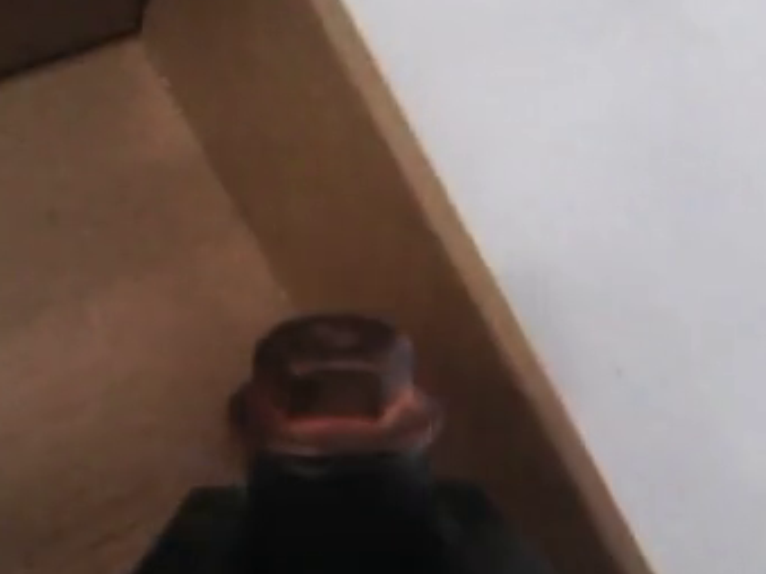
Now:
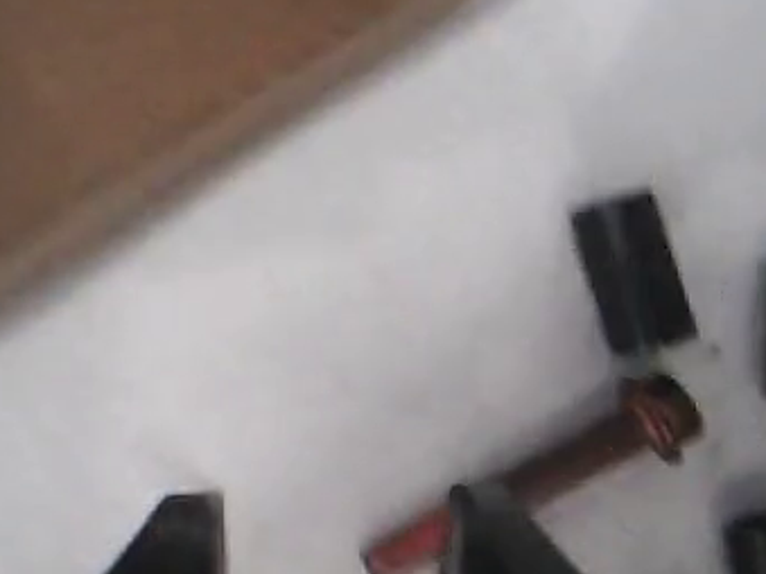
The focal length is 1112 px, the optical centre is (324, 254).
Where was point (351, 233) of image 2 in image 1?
out of view
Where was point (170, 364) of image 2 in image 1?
out of view
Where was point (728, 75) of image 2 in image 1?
out of view
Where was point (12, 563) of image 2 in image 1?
out of view
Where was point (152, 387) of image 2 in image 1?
out of view
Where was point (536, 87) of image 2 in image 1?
out of view
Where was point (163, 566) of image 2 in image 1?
on the gripper
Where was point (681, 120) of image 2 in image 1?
out of view
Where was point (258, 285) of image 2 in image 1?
out of view
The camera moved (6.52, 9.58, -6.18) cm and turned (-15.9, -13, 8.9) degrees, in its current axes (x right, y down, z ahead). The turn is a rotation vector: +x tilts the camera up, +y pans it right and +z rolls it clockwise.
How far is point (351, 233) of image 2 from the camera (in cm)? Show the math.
In image 1: out of view, so can't triangulate
Depth by eye ≈ 23.7 cm
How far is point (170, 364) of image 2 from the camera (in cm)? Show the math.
In image 1: out of view, so can't triangulate
Depth by eye ≈ 23.2 cm
